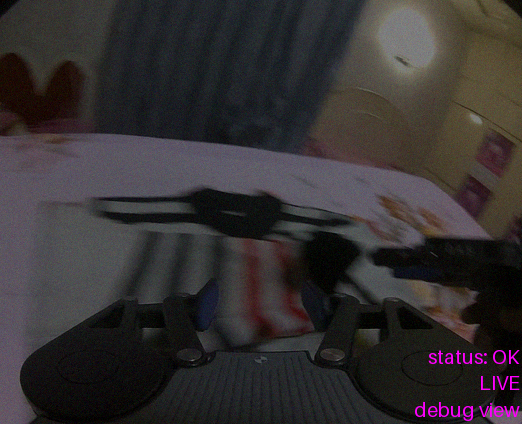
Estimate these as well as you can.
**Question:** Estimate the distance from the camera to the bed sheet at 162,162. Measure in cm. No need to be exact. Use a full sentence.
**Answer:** The depth of the bed sheet at 162,162 is 39 cm.

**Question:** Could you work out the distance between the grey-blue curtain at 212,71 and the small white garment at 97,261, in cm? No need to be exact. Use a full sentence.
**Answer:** A straight line from the grey-blue curtain at 212,71 to the small white garment at 97,261 would be 140 cm long.

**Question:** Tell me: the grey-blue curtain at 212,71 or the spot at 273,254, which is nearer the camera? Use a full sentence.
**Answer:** Comparing the grey-blue curtain at 212,71 and the spot at 273,254, the smaller distance from the camera belongs to the spot at 273,254.

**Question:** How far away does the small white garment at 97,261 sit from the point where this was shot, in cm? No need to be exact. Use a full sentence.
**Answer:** The small white garment at 97,261 has a depth from the camera of 20 cm.

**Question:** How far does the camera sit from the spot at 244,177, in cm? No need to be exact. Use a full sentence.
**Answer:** From where the picture was taken, the spot at 244,177 is about 43 cm away.

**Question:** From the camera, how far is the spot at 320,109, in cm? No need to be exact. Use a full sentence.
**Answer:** The depth of the spot at 320,109 is 146 cm.

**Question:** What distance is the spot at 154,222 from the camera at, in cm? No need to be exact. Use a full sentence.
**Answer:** The spot at 154,222 appears at a camera distance of 27 cm.

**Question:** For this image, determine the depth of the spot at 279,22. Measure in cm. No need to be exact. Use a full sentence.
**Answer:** The z-distance from the camera to the spot at 279,22 is 110 cm.

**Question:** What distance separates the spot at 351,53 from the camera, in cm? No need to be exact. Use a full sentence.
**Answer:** From the viewpoint of this photo, the spot at 351,53 is 143 cm away.

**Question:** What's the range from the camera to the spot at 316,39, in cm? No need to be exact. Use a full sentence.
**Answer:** The spot at 316,39 has a depth from the camera of 120 cm.

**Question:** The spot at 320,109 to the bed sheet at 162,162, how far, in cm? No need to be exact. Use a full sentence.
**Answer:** The direct distance between the spot at 320,109 and the bed sheet at 162,162 works out to 138 cm.

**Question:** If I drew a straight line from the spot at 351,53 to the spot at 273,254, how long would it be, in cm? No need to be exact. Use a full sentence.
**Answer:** Going straight from the spot at 351,53 to the spot at 273,254 covers 189 cm.

